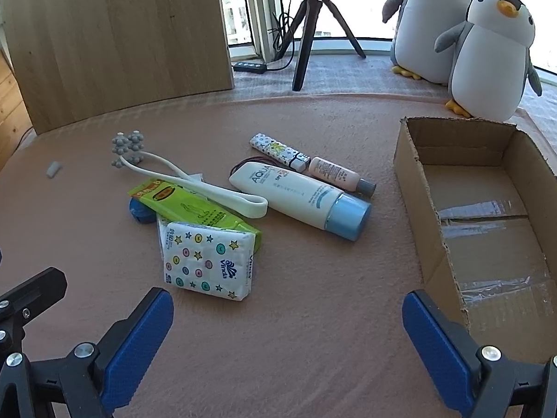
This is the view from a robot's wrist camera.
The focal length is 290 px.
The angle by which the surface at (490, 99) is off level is 89 deg.
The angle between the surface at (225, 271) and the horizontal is 41 deg.
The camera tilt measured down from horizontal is 52 deg.
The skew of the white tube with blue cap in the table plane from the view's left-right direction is 33 deg.
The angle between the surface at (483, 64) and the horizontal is 80 deg.
